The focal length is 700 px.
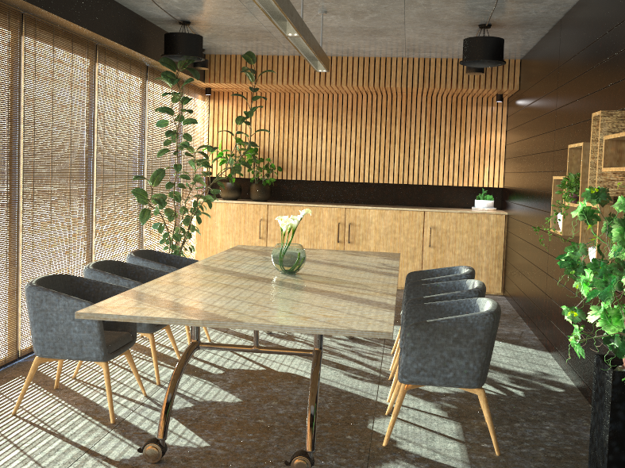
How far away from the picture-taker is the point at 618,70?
522 centimetres

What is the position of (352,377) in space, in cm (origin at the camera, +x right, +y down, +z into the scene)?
(35, 125, 617)

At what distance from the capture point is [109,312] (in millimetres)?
4079

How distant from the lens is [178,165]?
28.9ft

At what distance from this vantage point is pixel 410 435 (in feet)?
15.9

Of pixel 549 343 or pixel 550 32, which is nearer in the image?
pixel 549 343

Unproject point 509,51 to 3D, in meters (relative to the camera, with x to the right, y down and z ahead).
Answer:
(2.66, -2.46, 9.41)

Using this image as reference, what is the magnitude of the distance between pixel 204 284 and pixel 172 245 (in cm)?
425

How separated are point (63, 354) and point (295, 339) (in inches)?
119

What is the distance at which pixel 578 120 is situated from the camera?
6402mm

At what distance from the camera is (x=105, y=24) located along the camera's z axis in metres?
7.12

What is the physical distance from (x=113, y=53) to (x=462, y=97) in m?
5.72

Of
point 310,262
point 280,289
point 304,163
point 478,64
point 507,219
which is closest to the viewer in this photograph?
point 280,289

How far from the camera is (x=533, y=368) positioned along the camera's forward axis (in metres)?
6.68

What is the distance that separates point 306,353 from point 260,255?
8.35 ft

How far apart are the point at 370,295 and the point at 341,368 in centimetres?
170

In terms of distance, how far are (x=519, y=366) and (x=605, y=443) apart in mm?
3369

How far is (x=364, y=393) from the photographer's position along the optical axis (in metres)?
5.74

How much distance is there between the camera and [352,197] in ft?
38.6

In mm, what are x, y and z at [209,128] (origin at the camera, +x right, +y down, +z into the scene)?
(-1733, -1781, 11796)

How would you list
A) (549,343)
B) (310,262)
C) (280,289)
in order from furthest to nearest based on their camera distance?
(549,343)
(310,262)
(280,289)

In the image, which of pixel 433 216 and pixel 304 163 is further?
pixel 304 163

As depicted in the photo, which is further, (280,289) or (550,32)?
(550,32)
